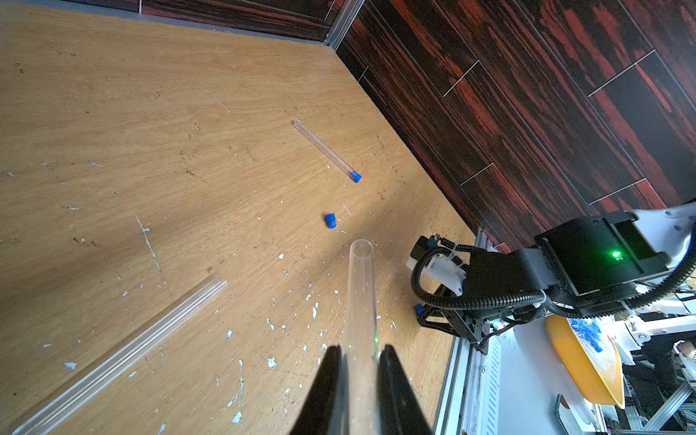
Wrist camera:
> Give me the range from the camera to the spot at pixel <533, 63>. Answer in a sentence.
That's 57.3 centimeters.
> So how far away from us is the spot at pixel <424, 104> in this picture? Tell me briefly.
Roughly 71.4 centimeters from the viewpoint.
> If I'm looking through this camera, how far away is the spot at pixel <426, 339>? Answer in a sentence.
The spot at pixel <426, 339> sits about 42.3 centimeters away.
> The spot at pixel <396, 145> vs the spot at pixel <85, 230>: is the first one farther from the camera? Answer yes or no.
Yes
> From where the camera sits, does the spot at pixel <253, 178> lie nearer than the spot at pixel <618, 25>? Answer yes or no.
Yes
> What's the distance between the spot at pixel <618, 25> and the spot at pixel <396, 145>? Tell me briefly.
Estimated: 49.2 centimeters.
